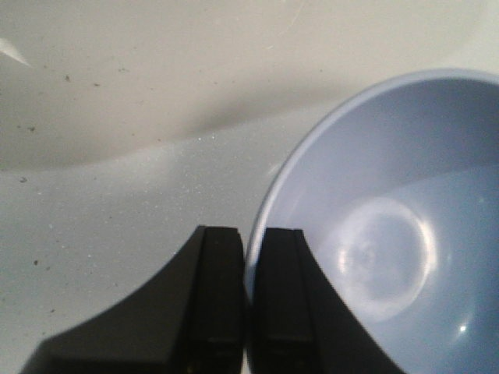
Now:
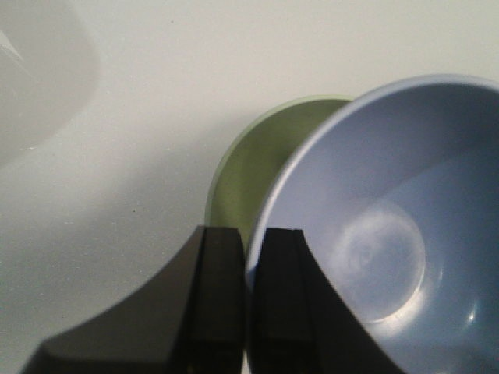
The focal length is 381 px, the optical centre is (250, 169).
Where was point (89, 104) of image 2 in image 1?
[471, 58]
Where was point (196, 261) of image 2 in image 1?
on the gripper
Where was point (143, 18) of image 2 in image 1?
out of view
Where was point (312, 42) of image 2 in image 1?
out of view
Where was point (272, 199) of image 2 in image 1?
moved
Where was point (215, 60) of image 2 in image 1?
out of view
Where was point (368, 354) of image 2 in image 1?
on the gripper
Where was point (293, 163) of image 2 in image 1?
moved
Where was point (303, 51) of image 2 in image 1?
out of view
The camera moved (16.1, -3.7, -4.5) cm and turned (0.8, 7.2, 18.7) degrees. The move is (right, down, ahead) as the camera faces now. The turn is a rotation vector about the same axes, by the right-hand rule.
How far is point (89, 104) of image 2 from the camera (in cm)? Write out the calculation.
Match in image 1: (471, 58)
Lens distortion: small
Without the rotation = (471, 58) rotated by (-0.8, -7.2, -18.7) degrees = (369, 16)
Disparity in x = 369 − 89 = 280 px
Pixels from centre = 369 − 250 = 119 px
Depth = (focal length × move right − pixels from centre × move ahead) / disparity = (381 × 16.1 − 119 × (-4.5)) / 280 = (6134.1 − (-535.5)) / 280 = 6669.6 / 280 = 23.8 cm
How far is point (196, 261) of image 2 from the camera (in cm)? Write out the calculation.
Match in image 1: it moves with the camera, so can't triangulate
Estimated depth ≈ 9.4 cm
